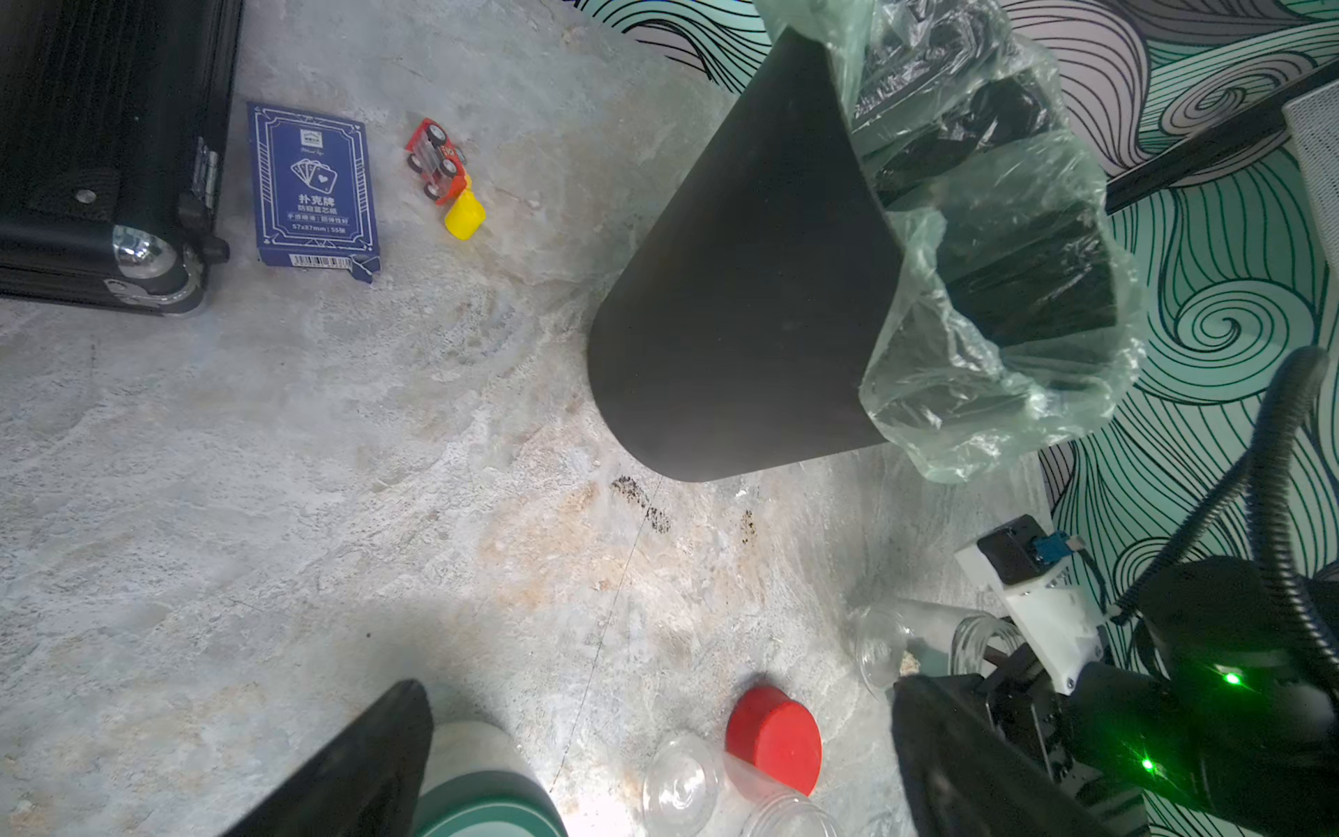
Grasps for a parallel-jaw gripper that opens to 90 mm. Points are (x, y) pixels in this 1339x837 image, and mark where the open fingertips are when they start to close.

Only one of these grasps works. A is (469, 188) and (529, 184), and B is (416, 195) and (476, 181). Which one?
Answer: B

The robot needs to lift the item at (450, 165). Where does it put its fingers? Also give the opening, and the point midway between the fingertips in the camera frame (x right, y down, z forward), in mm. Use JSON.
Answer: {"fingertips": [[414, 198], [481, 182]], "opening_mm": 50, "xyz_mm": [-151, -158, 333]}

